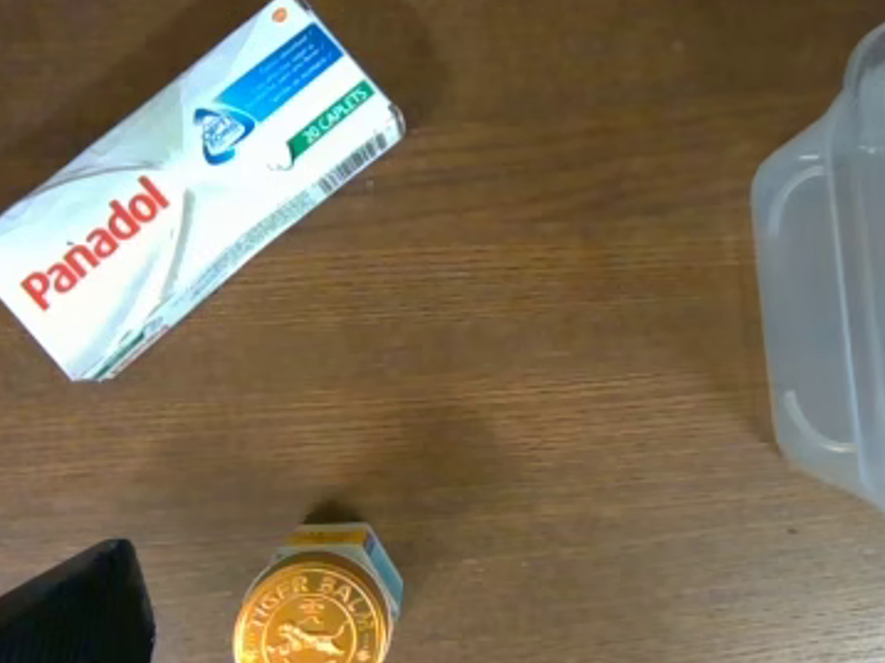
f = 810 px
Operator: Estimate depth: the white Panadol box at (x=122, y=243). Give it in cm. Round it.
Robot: 23
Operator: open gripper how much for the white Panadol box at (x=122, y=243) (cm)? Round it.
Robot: 5
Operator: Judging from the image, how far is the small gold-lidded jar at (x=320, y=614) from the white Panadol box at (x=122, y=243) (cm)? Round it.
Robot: 12
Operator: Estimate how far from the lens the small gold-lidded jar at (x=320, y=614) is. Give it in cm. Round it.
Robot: 20
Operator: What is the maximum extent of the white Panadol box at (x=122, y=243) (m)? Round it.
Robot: 0.12
